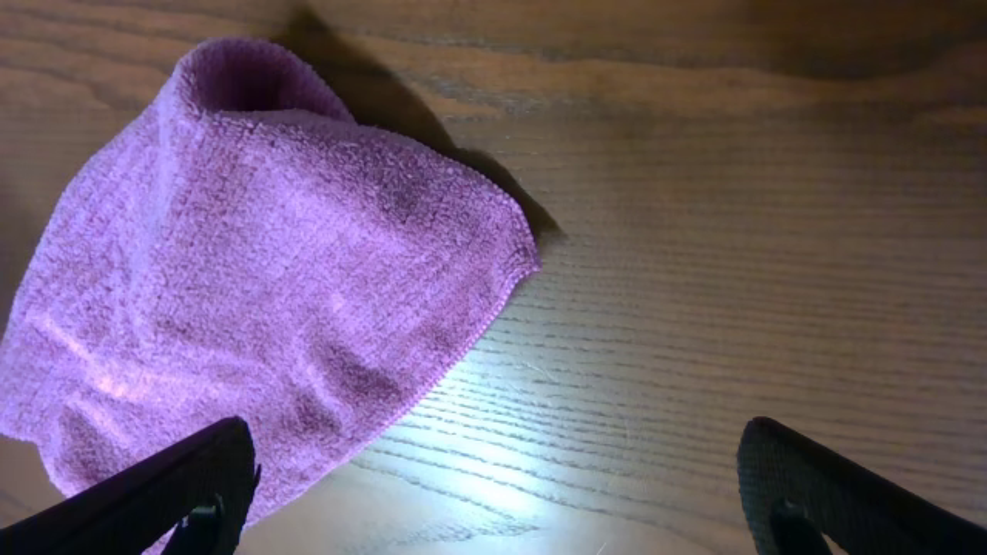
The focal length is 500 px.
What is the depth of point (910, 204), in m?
0.17
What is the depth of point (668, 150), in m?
0.18
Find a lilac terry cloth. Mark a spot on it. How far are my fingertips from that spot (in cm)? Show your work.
Where the fingertips would meet: pixel (487, 458), depth ≈ 9.5 cm
Lilac terry cloth: pixel (282, 261), depth ≈ 20.3 cm
Ahead = object depth - fingertip depth = 20.3 - 9.5 = 10.8 cm
Right of the fingertips ≈ -8.4 cm
Down from the fingertips ≈ -4.0 cm
Total distance = sqrt(ahead^2 + right^2 + down^2) = sqrt(10.8^2 + (-8.4)^2 + (-4.0)^2) = 14.3 cm
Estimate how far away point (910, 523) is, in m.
0.06
